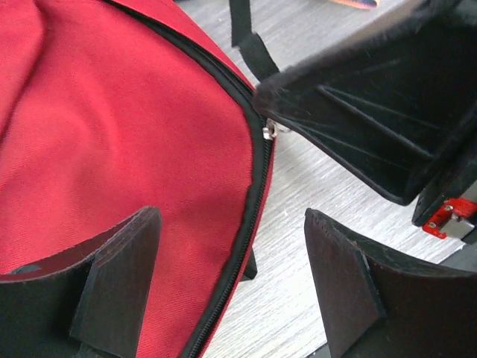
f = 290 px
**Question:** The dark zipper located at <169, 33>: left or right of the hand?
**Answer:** Left.

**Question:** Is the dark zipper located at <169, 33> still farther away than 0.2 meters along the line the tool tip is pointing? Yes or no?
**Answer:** No.

